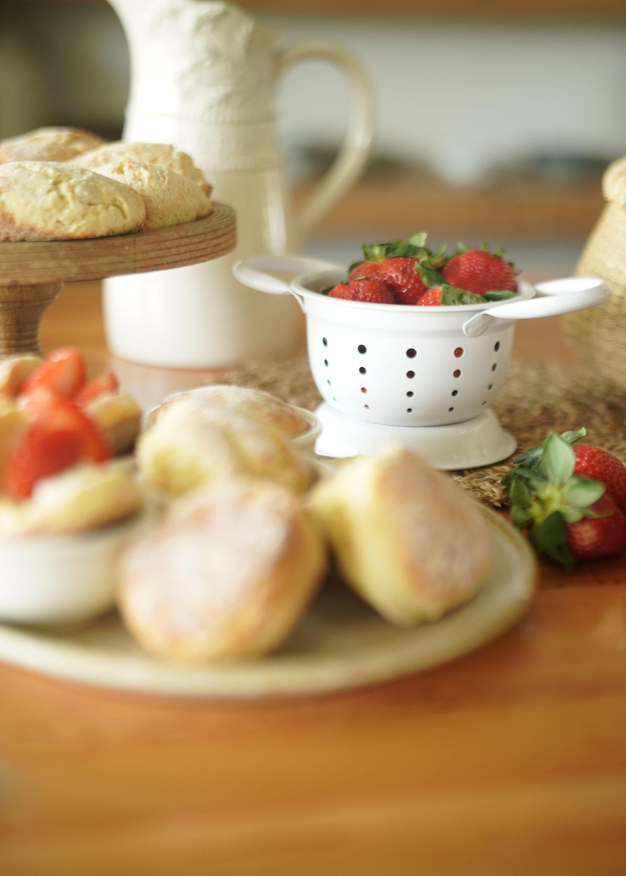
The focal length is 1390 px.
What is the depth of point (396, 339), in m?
0.66
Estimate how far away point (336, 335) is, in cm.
67.5
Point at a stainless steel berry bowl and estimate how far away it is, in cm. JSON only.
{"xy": [409, 347], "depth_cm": 66.2}
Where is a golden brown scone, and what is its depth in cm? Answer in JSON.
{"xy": [221, 573], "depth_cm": 46.9}
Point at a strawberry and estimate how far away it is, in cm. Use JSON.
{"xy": [398, 266], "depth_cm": 67.9}
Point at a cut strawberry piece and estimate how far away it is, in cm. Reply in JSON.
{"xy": [59, 373], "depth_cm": 54.7}
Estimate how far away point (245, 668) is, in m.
0.48
